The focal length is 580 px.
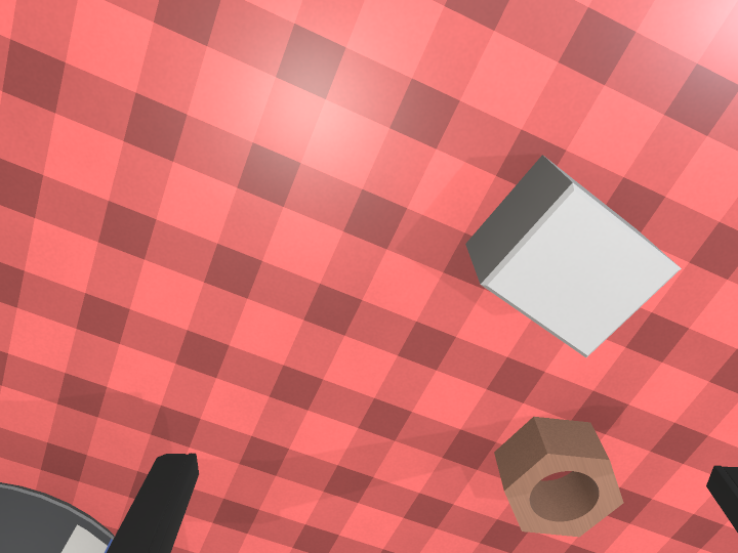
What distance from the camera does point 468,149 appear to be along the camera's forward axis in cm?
11.7

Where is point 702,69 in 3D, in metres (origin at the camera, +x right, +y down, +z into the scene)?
(0.064, -0.040, 0.110)

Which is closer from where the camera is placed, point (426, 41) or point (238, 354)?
point (426, 41)

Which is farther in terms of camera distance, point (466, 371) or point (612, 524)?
point (612, 524)

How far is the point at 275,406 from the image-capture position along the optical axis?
0.479 feet

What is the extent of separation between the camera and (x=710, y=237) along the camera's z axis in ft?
0.410

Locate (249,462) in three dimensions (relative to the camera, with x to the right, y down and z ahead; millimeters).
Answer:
(-32, 50, 154)

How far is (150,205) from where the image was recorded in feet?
0.405

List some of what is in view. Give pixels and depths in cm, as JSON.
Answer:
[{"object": "block", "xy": [566, 258], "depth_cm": 10.4}, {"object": "nut", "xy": [566, 494], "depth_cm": 15.0}]

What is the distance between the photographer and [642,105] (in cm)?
11.3

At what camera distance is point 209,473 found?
0.512ft

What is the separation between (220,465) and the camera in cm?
15.5

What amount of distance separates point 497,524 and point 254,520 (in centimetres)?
6.9

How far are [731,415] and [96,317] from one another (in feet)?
0.517

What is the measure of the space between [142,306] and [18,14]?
0.207 feet

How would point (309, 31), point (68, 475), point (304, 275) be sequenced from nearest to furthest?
point (309, 31), point (304, 275), point (68, 475)

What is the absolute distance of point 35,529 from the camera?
147 millimetres

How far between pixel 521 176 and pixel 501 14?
3.1 centimetres
